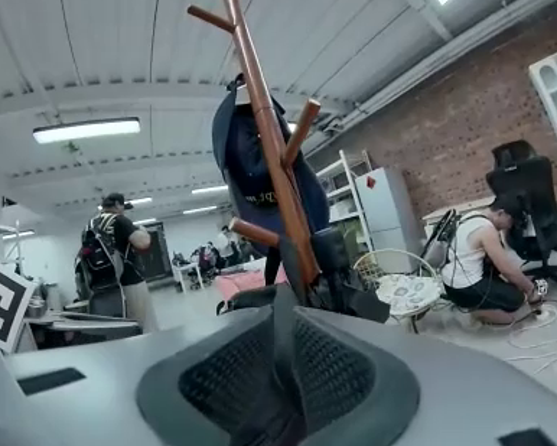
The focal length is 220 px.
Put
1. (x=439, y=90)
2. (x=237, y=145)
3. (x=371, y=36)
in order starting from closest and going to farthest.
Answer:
(x=237, y=145) < (x=371, y=36) < (x=439, y=90)

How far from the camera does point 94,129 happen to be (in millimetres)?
1744

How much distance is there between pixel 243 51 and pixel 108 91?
7.558ft

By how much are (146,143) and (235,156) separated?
3.519 meters

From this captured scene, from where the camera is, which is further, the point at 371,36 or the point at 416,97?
the point at 416,97

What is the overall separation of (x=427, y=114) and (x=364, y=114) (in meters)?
0.954

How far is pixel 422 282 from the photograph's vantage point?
1212 millimetres

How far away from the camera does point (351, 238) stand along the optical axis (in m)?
2.943

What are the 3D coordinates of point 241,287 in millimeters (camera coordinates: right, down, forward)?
(-238, 422, 1387)

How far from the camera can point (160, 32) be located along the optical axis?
1.314 m

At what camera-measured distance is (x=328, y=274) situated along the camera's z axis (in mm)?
261

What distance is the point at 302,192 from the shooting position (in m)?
0.302

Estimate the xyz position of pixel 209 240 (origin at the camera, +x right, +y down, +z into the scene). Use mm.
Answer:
(-1872, 486, 5847)

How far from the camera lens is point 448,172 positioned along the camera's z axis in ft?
7.746

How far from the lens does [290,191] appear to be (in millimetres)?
284

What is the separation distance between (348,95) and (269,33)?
187.7 centimetres

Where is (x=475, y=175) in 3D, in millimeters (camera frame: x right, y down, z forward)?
(2429, -544, 2078)

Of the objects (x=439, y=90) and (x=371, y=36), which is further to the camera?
(x=439, y=90)

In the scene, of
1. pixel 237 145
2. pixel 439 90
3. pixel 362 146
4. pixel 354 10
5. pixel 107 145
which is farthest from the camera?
pixel 362 146

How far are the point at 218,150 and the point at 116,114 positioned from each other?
2850 millimetres

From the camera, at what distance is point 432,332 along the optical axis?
134.9 centimetres

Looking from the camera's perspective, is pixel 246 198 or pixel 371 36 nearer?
pixel 246 198

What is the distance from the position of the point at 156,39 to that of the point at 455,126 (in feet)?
11.213
